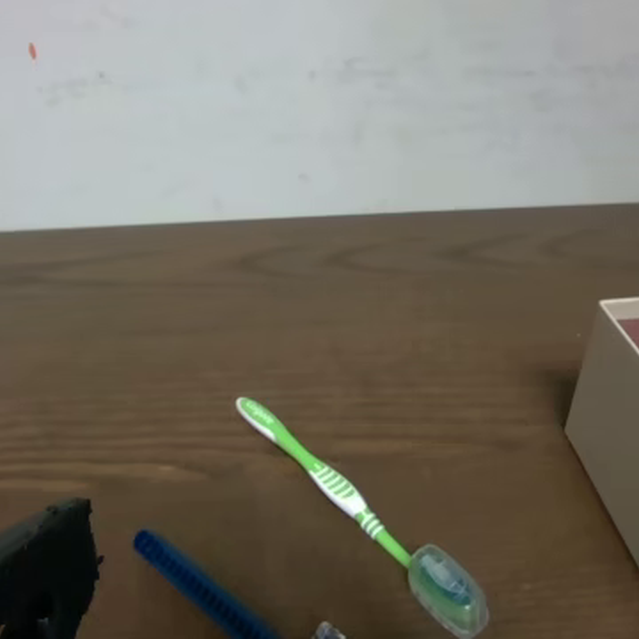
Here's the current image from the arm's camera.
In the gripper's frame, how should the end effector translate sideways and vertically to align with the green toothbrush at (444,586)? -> right 0.036 meters, down 0.130 meters
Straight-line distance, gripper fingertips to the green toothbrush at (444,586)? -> 0.164 meters
